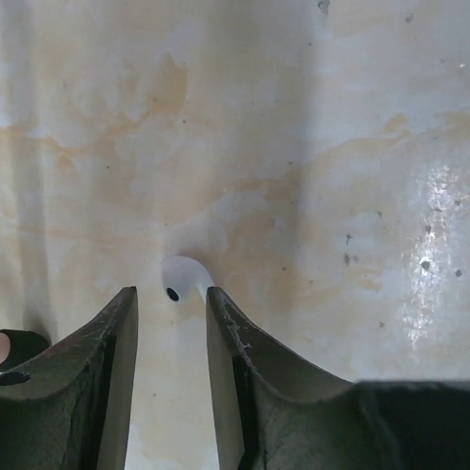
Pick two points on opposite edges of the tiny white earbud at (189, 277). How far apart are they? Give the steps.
Actual span ≈ 1.9 cm
Opposite edges: (161, 279), (209, 276)
Span in the image = sqrt((209 - 161)^2 + (279 - 276)^2) = 48 px
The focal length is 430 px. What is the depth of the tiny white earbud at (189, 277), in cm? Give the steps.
Depth = focal length * actual span / span in the image = 430 * 1.9 / 48 = 17.0 cm
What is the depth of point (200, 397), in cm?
18.0
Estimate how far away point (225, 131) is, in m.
0.152
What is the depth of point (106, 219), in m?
0.175
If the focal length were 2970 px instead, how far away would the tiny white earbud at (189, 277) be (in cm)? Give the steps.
Depth = focal length * actual span / span in the image = 2970 * 1.9 / 48 = 117.6 cm
